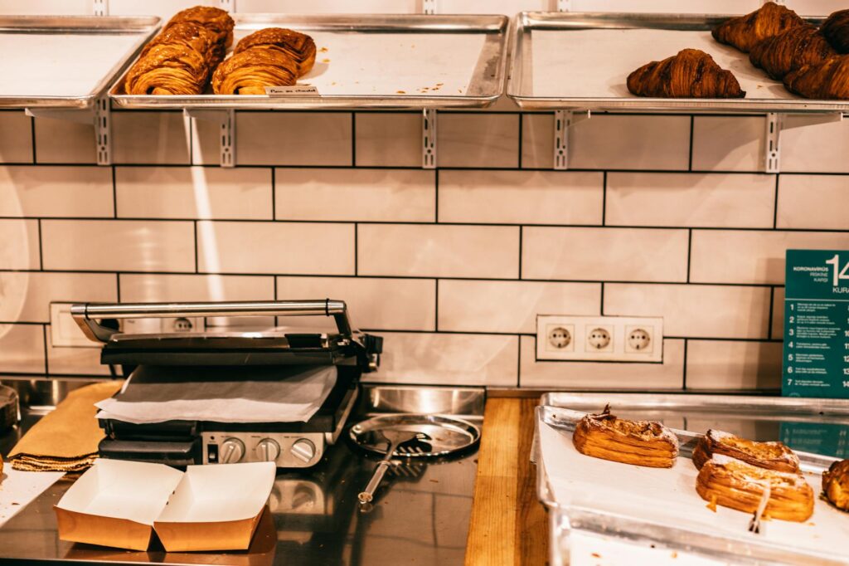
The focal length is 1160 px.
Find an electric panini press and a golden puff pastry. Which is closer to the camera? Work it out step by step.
Electric panini press: pixel (232, 368), depth ≈ 173.6 cm
Golden puff pastry: pixel (752, 489), depth ≈ 136.9 cm
Comparison: 136.9 < 173.6
Closer: golden puff pastry
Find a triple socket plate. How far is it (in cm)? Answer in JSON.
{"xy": [599, 339], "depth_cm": 188.4}
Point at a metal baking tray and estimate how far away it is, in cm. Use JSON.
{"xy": [375, 65], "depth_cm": 168.6}
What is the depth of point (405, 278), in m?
1.90
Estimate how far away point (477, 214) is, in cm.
187.7
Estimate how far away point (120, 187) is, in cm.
190.9
